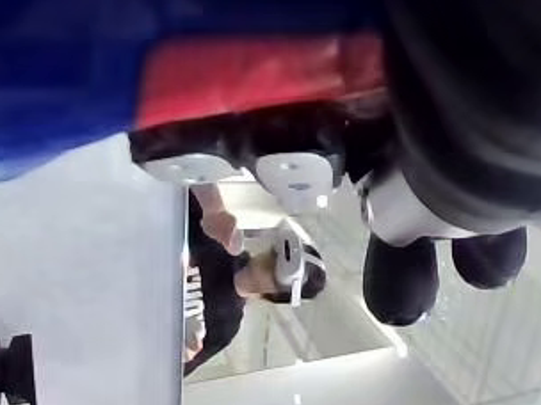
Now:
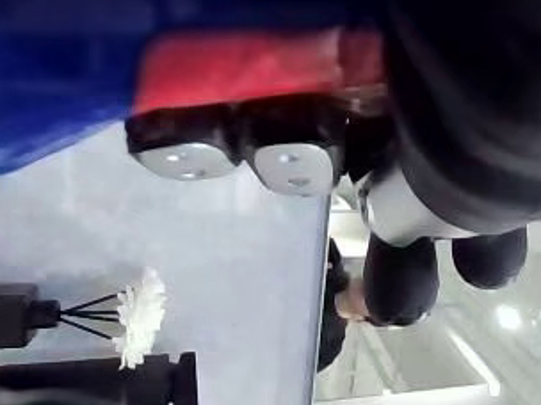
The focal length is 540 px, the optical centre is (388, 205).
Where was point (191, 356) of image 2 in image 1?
[26, 339]
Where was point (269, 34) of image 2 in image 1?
moved
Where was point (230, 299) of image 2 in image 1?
[77, 275]
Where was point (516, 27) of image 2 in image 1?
on the gripper
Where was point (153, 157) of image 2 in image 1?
on the gripper
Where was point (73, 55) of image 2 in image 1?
on the gripper
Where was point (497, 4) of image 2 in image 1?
on the gripper
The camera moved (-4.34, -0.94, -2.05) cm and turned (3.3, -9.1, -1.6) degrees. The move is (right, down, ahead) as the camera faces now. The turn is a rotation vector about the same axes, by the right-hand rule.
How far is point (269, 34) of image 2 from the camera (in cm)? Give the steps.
Same point in image 1: it moved, so can't triangulate
Depth by eye ≈ 7.7 cm
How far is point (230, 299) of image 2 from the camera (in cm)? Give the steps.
Same point in image 1: (77, 275)
Lens distortion: small
With the camera's turn undone = (77, 275) rotated by (-3.3, 9.1, 1.6) degrees = (178, 294)
Shift in x = 178 − 230 = -52 px
Pixels from centre = 178 − 388 = -210 px
Depth = (focal length × move right − pixels from centre × move ahead) / shift = (540 × (-4.34) − (-210) × (-2.05)) / (-52) = (-2343.6 − 430.5) / (-52) = -2774.1 / (-52) = 53.3 cm
